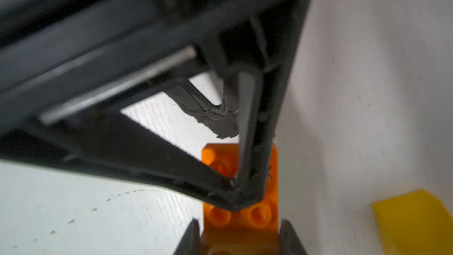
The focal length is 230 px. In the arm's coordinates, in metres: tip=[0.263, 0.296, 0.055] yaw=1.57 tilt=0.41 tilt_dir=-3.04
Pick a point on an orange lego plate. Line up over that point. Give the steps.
Orange lego plate: at (257, 216)
Where the gripper would land: (238, 235)
Offset right in the picture ~ 0.008 m
Offset up in the picture ~ 0.008 m
Picture right, in the arm's axes = (cos(yaw), sin(yaw)) = (cos(1.57), sin(1.57)) = (0.001, 1.000)
Picture up, in the arm's axes = (-sin(yaw), cos(yaw)) = (-1.000, 0.001)
Move = offset right * picture right + offset up * picture up = 0.008 * (0.001, 1.000) + 0.008 * (-1.000, 0.001) = (-0.008, 0.008) m
Target = tip + move = (0.263, 0.296) + (-0.008, 0.008) = (0.255, 0.304) m
Distance to move = sqrt((-0.008)**2 + 0.008**2) = 0.011 m
Lined up to begin with (within 0.02 m)? 0.011 < 0.02, so yes
